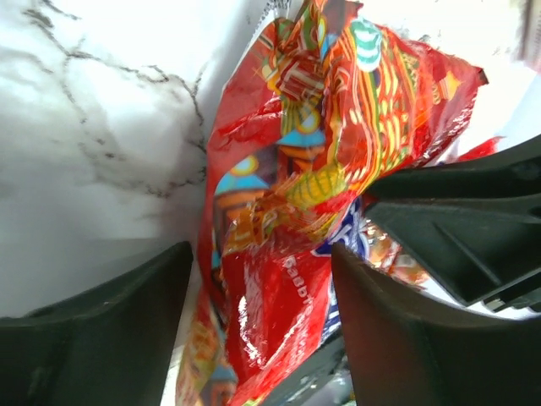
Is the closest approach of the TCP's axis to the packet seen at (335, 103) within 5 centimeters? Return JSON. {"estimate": false}
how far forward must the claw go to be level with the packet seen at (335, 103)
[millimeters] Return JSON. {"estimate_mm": 8}
